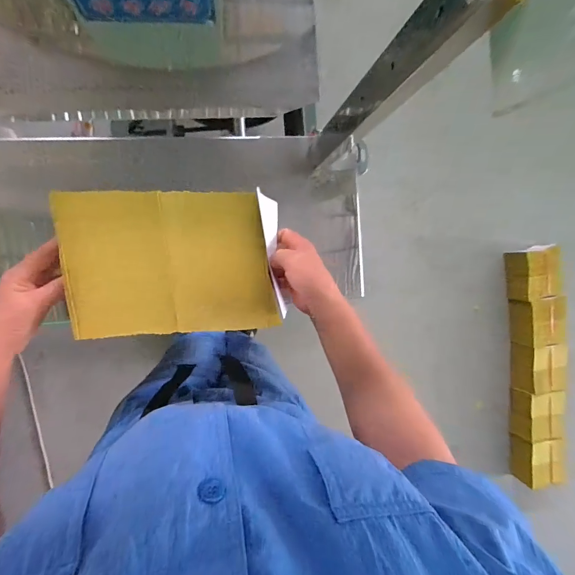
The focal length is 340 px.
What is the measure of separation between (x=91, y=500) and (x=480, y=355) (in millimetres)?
1634

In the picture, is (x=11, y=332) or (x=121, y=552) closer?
(x=121, y=552)

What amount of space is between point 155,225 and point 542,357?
1575 mm

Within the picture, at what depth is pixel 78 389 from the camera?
3.899 ft

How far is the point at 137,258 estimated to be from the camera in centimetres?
38.3

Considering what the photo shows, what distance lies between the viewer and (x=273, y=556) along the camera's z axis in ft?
0.62

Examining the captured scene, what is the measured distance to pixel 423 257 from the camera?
4.555 ft

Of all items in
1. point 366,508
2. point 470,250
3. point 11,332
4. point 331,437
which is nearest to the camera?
point 366,508

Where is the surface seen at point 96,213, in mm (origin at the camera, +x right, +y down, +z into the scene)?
(-208, -81, 366)

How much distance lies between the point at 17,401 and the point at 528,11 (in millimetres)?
1524

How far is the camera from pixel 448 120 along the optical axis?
42.00 inches

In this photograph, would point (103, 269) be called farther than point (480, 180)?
No

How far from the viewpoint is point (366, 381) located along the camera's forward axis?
411mm

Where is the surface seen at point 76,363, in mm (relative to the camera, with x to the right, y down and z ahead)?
(-739, 265, 1178)

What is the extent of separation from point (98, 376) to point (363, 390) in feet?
3.78

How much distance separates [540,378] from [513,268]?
45.8 cm

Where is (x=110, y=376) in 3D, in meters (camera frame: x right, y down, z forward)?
(-0.665, 0.330, 1.263)

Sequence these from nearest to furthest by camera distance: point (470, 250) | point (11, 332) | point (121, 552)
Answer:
point (121, 552) → point (11, 332) → point (470, 250)

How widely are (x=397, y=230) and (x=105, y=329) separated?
1.22 metres

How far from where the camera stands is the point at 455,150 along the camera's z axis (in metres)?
1.11

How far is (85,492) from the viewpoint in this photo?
0.713 ft

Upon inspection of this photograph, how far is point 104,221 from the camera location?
36.9cm
